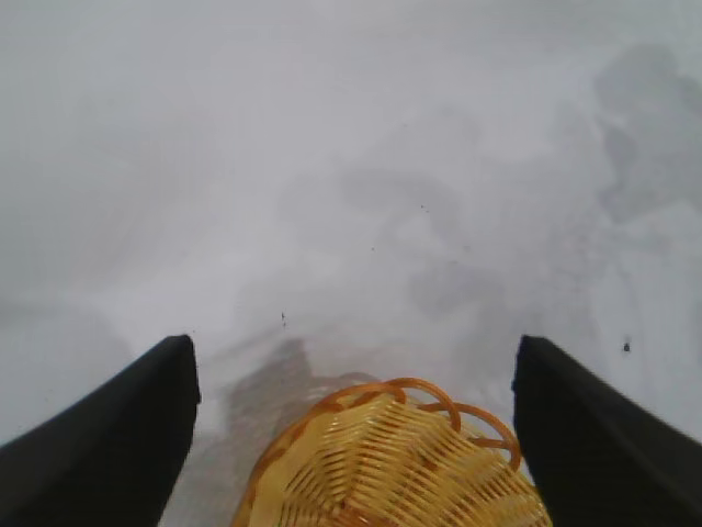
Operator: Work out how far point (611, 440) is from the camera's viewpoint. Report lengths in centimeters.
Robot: 8.3 centimeters.
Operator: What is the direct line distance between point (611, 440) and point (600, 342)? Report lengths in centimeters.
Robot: 26.2 centimeters.
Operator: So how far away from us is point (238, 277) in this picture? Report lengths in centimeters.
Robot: 25.4 centimeters.
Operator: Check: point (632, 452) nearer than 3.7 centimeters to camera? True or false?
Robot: False.
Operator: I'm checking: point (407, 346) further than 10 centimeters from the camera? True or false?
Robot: True.
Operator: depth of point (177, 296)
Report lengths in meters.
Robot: 0.242 meters.
